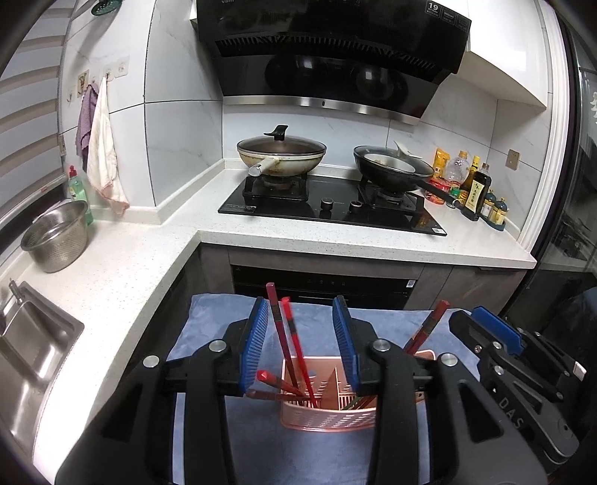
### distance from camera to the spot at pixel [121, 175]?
51.1 cm

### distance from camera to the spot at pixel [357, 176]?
104.9 cm

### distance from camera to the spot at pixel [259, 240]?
59.9 cm

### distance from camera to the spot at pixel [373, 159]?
84.9 cm

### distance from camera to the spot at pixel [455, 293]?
69.9 cm

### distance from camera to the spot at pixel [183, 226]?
59.7 cm

